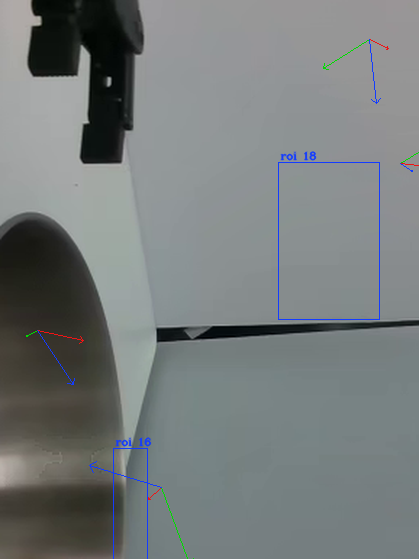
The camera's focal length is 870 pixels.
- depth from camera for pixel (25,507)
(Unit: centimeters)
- roughly 45.3 cm
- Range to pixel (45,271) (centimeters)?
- roughly 41.9 cm
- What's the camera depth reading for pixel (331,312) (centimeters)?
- roughly 103.6 cm
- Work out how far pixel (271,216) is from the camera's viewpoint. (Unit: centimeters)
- roughly 98.7 cm
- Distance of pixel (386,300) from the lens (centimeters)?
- roughly 101.9 cm
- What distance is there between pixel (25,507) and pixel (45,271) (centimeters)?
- roughly 12.9 cm
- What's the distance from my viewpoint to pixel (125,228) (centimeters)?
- roughly 95.6 cm
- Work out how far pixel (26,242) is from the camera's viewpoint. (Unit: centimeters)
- roughly 39.2 cm
